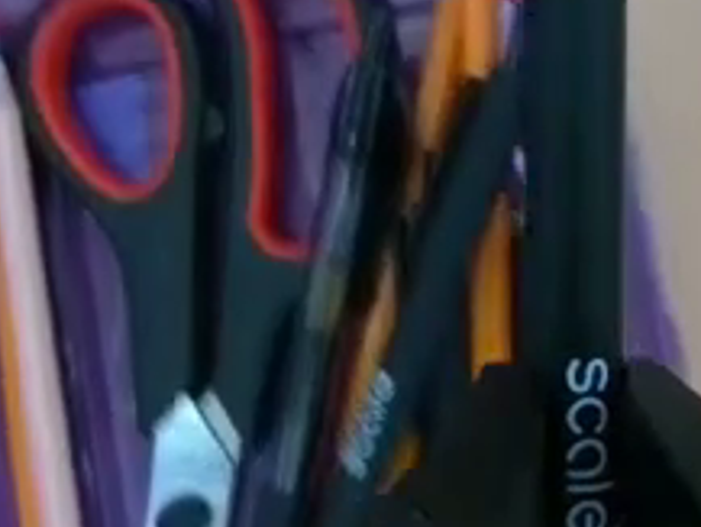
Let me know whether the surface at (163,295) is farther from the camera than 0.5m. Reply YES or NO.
NO.
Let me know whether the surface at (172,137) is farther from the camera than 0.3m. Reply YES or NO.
NO.
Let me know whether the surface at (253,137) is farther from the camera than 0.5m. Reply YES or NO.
NO.
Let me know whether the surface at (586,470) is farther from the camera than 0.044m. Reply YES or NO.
YES.
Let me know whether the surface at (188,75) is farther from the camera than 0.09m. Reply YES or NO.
YES.
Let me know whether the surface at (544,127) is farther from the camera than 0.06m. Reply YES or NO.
YES.
